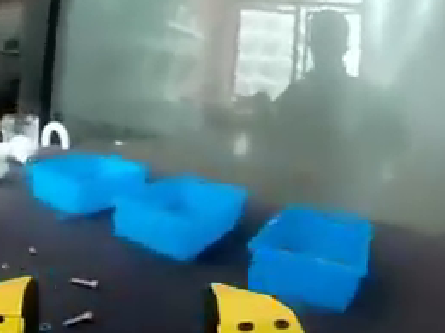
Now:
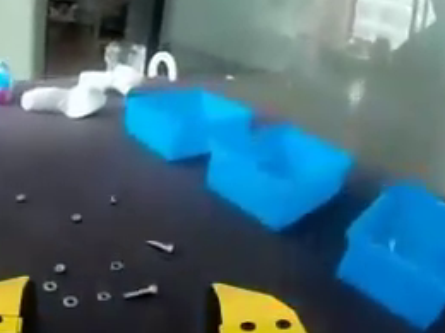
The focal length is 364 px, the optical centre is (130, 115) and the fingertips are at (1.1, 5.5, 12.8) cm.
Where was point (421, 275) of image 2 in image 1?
[328, 266]
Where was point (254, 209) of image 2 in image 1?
[161, 246]
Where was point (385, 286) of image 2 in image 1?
[297, 281]
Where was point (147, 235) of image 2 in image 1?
[70, 276]
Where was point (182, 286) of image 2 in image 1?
[112, 312]
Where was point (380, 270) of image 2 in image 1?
[288, 270]
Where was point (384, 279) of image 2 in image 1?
[293, 276]
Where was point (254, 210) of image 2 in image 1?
[162, 248]
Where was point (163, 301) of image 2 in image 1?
[98, 326]
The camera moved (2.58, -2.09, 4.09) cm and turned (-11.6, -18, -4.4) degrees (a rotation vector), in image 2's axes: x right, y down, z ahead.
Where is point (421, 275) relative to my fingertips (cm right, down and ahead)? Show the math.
In image 1: (328, 266)
Lens distortion: too large to triangulate
Estimated depth ≈ 19.3 cm
Right of the camera ≈ 22.7 cm
Down from the camera ≈ 12.5 cm
From the fingertips = (right, down, depth) − fingertips = (22.7, 12.5, 19.3) − (1.1, 5.5, 12.8) = (21.6, 7.0, 6.5) cm
Between the fingers? no
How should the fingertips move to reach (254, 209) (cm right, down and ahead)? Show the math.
In image 1: (161, 246)
Lens distortion: large, but it mostly cancels out here
Corrected for the turn = (161, 246) rotated by (11.6, 18, 4.4) degrees = (271, 180)
Shift in y = 180 − 209 = -29 px
Pixels from centre = 180 − 115 = 65 px
Depth = (focal length × move down − pixels from centre × move ahead) ÷ shift = (364 × (-2.09) − 65 × 4.09) ÷ (-29) = (-760.76 − 265.85) ÷ (-29) = -1026.61 ÷ (-29) = 35.4 cm
Right of the camera ≈ 12.9 cm
Down from the camera ≈ 9.8 cm
From the fingertips = (right, down, depth) − fingertips = (12.9, 9.8, 35.4) − (1.1, 5.5, 12.8) = (11.8, 4.3, 22.6) cm
Between the fingers? no
